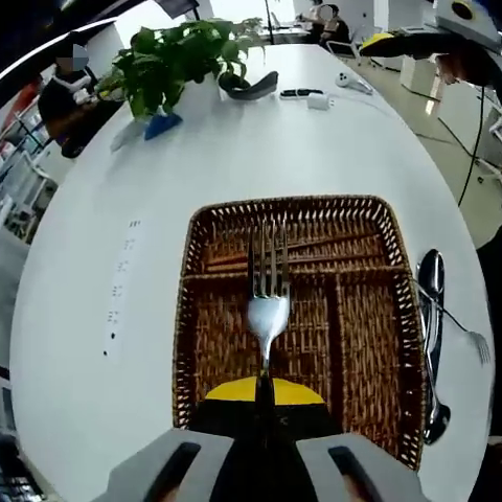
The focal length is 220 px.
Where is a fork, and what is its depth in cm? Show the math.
Position in the image: (269, 303)
Endpoints: (249, 297), (289, 297)
Size in pixels = 289 − 249 = 40 px
Actual size ≈ 2.3 cm
Depth = focal length × actual size / size in pixels = 220 × 2.3 / 40 = 12.6 cm
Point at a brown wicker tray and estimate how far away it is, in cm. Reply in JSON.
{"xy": [350, 342], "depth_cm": 22.6}
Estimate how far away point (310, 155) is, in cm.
35.3
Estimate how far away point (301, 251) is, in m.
0.277
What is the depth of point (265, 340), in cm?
11.5
